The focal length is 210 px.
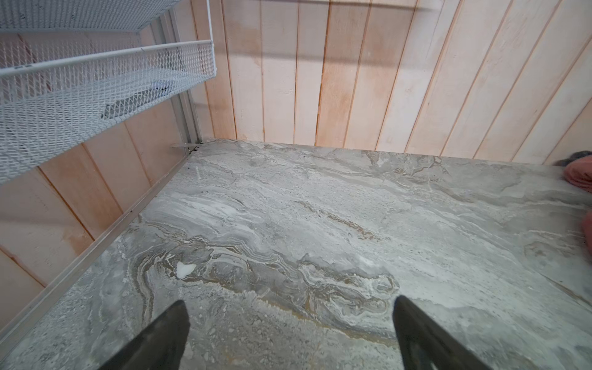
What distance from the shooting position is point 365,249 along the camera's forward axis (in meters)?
0.248

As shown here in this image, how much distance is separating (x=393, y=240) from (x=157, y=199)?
0.331m

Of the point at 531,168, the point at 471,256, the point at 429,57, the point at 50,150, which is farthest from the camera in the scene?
the point at 531,168

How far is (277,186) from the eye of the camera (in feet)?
1.106

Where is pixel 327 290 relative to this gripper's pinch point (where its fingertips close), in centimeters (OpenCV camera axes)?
(3.8, 4.4, 11.5)

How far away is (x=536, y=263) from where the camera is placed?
0.241 meters

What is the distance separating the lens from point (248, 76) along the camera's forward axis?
1.375 feet

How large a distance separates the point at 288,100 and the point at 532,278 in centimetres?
43.2

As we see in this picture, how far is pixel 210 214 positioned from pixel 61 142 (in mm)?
163

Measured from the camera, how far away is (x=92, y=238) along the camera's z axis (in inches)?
11.79

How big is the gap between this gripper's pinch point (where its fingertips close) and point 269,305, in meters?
0.116

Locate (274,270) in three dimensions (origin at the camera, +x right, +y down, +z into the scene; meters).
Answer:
(-0.017, 0.081, 0.224)

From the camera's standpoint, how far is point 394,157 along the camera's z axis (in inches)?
16.58

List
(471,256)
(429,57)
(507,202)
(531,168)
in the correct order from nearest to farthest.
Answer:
1. (471,256)
2. (507,202)
3. (429,57)
4. (531,168)

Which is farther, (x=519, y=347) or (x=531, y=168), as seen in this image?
(x=531, y=168)

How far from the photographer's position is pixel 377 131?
44.6 centimetres

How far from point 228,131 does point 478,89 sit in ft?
1.671

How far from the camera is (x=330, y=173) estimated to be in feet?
1.210

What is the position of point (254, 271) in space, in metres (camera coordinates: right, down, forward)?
(-0.039, 0.082, 0.222)

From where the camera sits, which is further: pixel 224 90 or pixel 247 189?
pixel 224 90

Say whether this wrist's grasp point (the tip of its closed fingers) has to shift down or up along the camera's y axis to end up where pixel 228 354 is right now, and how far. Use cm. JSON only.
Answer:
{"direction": "down", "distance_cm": 7.3}

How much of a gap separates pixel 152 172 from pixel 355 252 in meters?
0.387

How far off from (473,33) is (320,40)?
25.2 centimetres

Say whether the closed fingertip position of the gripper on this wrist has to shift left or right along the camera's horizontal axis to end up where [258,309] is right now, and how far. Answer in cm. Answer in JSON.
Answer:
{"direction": "left", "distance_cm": 2.9}

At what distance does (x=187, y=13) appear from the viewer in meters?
0.375

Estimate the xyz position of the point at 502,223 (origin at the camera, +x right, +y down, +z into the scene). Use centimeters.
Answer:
(29.8, 4.3, 29.0)

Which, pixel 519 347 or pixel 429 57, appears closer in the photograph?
pixel 519 347
